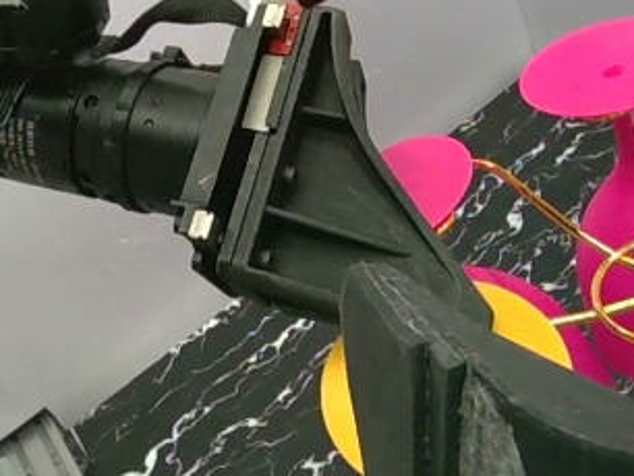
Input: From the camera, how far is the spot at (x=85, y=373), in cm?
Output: Somewhere near 88.0 centimetres.
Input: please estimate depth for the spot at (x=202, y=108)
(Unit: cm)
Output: The depth is 28.4 centimetres.
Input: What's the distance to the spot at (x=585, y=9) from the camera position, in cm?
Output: 95.8 centimetres, roughly.
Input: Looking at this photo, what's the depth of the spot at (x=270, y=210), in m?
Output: It's roughly 0.267 metres from the lens.
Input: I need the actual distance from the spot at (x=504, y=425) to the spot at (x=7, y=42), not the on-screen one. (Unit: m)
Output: Around 0.240 metres, point to point.
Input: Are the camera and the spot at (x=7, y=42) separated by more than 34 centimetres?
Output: No.
